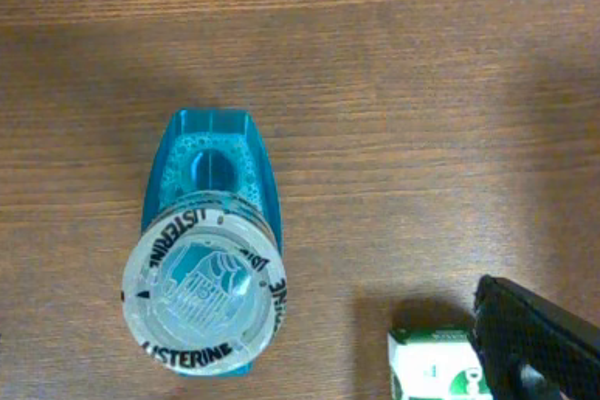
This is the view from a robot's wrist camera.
the green Dettol soap pack at 439,377 relative to gripper = 10 centimetres right, 14 centimetres down and 9 centimetres forward
